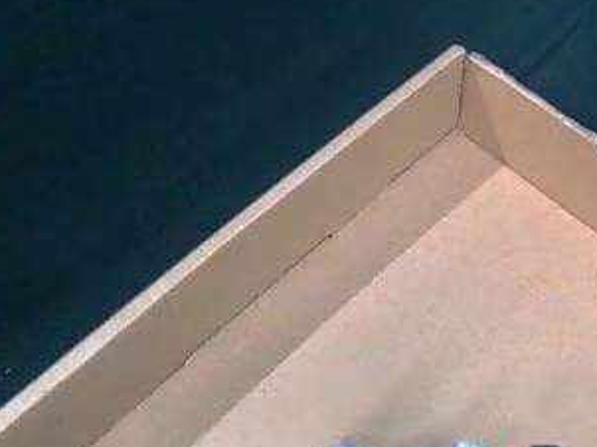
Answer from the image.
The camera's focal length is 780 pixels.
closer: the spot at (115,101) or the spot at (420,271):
The spot at (420,271)
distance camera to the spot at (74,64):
12.5 in
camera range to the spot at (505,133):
10.5 in
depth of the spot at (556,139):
9.7 in
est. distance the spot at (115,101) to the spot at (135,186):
1.6 in
